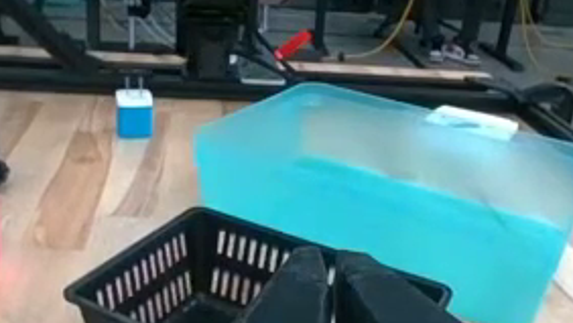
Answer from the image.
### What is the depth value of the spot at (x=19, y=293)? Round it. Say it as you would aloud.
Thirty-eight centimetres

### I'm trying to figure out how much farther back the spot at (x=405, y=39) is than the spot at (x=338, y=110). Any idea? Round it. Say it as you would aloud.
Four hundred fifty-three centimetres

### From where this photo was taken, how far away is the spot at (x=242, y=173)? Round it. Say it as you would aloud.
Forty-five centimetres

### I need to know which is nearer the camera, the spot at (x=383, y=161) or the spot at (x=462, y=43).
The spot at (x=383, y=161)

### What's the distance to the spot at (x=216, y=273) from the camera position? Round it. Say it as you would aloud.
Thirty-nine centimetres

### If I drew a straight line from the spot at (x=242, y=173) to the spot at (x=19, y=293), how long would it be? Round it. Say it as you would aloud.
Sixteen centimetres

### Please give distance of the spot at (x=462, y=43) from the spot at (x=405, y=39). Round it. Say it as you would aloud.
Forty-four centimetres

